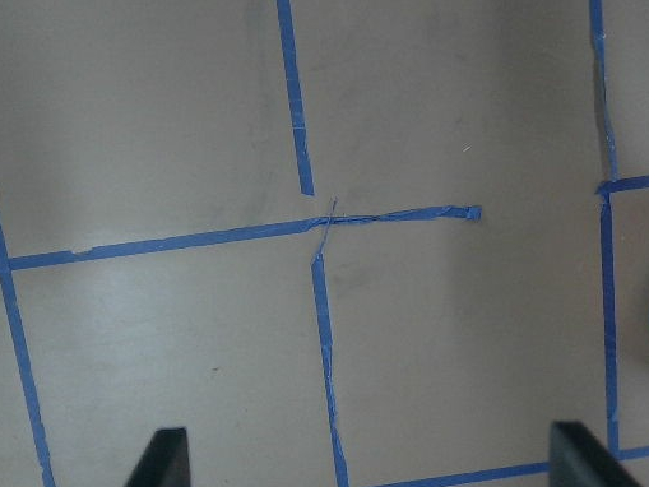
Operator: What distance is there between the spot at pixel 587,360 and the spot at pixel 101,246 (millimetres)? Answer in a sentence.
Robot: From the spot at pixel 587,360 to the spot at pixel 101,246 it is 409mm.
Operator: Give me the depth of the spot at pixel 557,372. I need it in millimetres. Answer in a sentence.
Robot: The distance between the lens and the spot at pixel 557,372 is 504mm.
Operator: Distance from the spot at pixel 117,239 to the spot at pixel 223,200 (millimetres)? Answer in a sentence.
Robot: The distance from the spot at pixel 223,200 to the spot at pixel 117,239 is 88mm.
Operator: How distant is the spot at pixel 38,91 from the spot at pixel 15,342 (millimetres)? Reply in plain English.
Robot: Straight-line distance, the spot at pixel 15,342 to the spot at pixel 38,91: 199mm.
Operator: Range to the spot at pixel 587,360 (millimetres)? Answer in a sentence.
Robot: The estimated depth of the spot at pixel 587,360 from the camera is 503mm.
